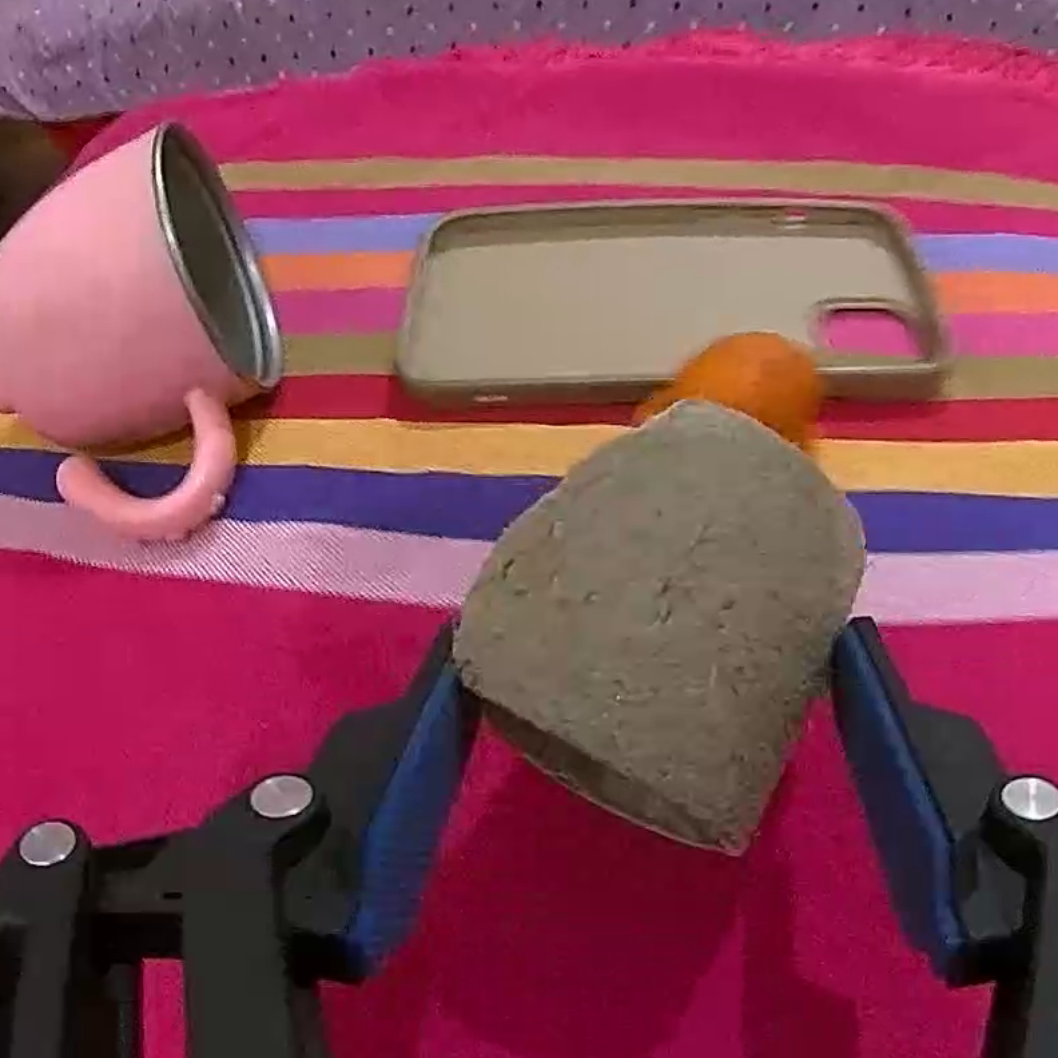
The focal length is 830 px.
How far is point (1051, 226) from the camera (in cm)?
26.0
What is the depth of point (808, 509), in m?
0.116
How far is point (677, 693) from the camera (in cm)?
9.9
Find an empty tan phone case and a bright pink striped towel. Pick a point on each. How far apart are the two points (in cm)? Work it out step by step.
Empty tan phone case: pixel (675, 303), depth ≈ 23.0 cm
Bright pink striped towel: pixel (120, 791), depth ≈ 13.2 cm
Difference in the image plane ≈ 15.9 cm
Depth difference = 23.0 - 13.2 = 9.8 cm
Straight-line distance = sqrt(difference in the image plane^2 + depth difference^2) = sqrt(15.9^2 + 9.8^2) = 18.7 cm
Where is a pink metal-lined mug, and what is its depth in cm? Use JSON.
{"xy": [127, 310], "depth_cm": 16.0}
